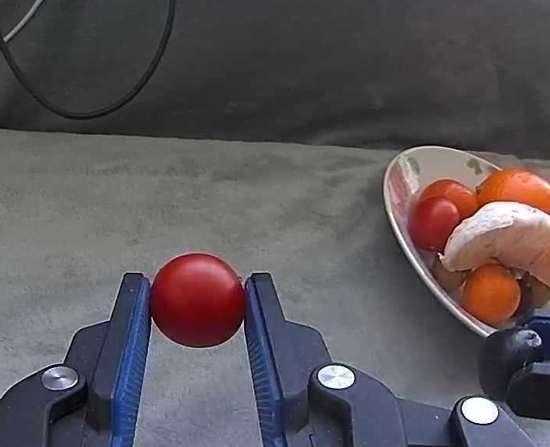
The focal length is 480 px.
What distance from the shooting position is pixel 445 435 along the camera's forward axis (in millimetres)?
75

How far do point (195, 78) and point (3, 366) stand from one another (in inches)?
8.46

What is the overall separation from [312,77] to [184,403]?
0.241 metres

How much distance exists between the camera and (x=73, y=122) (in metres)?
0.291

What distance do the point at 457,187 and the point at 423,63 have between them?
123 mm

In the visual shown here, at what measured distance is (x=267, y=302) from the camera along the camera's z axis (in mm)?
110

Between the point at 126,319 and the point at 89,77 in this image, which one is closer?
the point at 126,319

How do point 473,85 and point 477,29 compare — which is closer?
point 477,29

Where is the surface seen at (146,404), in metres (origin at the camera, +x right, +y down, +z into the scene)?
(-0.051, 0.076, 0.184)

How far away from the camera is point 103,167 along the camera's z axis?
26.3 cm

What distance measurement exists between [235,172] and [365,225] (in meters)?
0.090

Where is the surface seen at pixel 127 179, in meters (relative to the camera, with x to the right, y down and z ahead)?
(-0.084, -0.025, 0.263)

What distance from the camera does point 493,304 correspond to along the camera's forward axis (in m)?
0.254

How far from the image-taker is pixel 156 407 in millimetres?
185

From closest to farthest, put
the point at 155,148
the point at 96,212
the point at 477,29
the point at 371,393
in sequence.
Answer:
the point at 371,393 → the point at 96,212 → the point at 155,148 → the point at 477,29

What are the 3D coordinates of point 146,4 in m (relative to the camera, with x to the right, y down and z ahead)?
(-0.073, -0.128, 0.250)

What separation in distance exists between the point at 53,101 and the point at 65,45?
42 millimetres

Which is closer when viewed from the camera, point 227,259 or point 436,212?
point 227,259

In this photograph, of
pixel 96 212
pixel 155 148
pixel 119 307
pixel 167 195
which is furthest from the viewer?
pixel 155 148

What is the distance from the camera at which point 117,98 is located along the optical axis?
29.1 cm

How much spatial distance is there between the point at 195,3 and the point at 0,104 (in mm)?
141

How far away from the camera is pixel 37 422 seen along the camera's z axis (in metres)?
0.067

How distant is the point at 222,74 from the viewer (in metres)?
0.307
